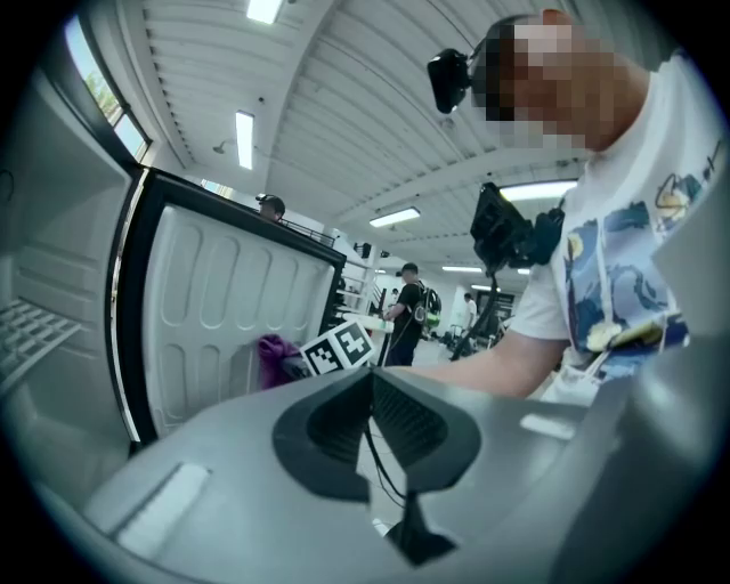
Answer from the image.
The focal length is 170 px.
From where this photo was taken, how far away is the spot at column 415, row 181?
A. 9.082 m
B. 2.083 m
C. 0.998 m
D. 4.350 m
B
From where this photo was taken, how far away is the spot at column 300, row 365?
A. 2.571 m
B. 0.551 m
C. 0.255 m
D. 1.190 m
C
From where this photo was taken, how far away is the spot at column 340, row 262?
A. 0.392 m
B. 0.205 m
A
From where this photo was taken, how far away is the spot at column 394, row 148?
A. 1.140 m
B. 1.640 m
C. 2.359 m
B
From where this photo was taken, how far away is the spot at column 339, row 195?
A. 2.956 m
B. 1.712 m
A
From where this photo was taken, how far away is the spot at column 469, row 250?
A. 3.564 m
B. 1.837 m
A
